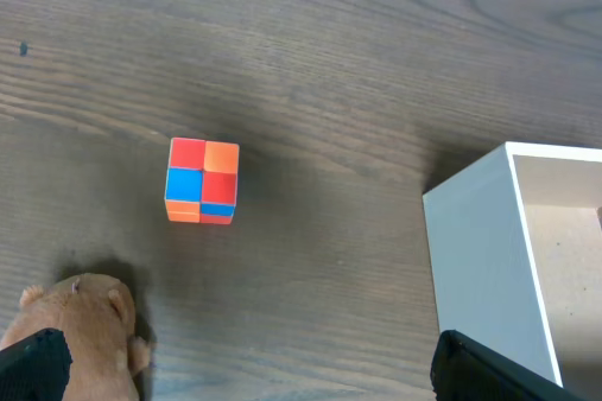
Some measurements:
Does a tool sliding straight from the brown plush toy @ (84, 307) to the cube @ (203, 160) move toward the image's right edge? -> Yes.
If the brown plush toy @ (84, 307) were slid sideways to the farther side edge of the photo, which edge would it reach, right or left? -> Right.
